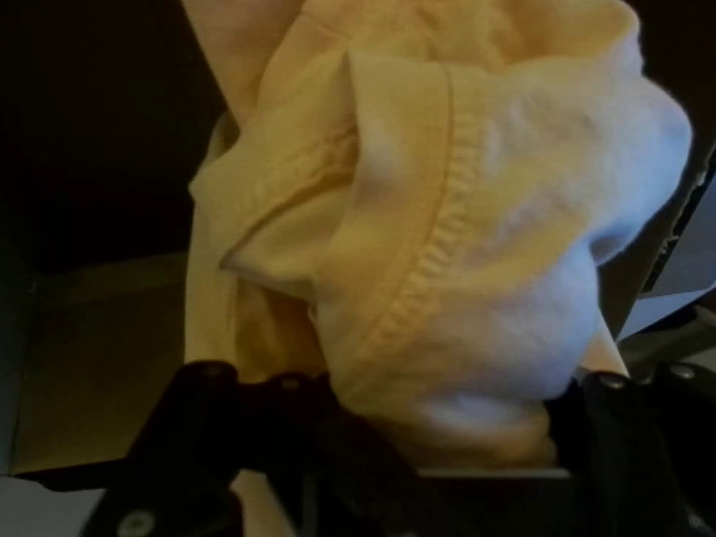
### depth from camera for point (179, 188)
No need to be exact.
I'd say 53 centimetres.

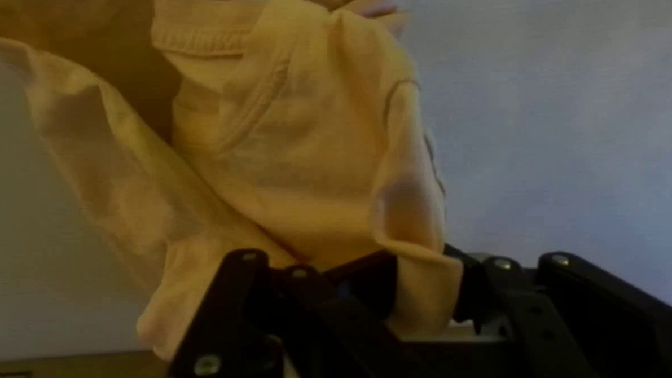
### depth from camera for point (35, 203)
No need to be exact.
I'd say 26 centimetres.

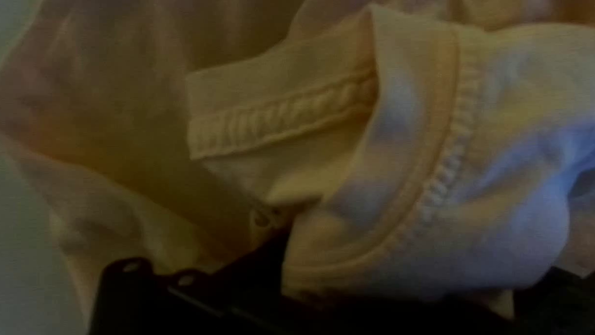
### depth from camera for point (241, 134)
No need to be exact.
I'd say 12 centimetres.

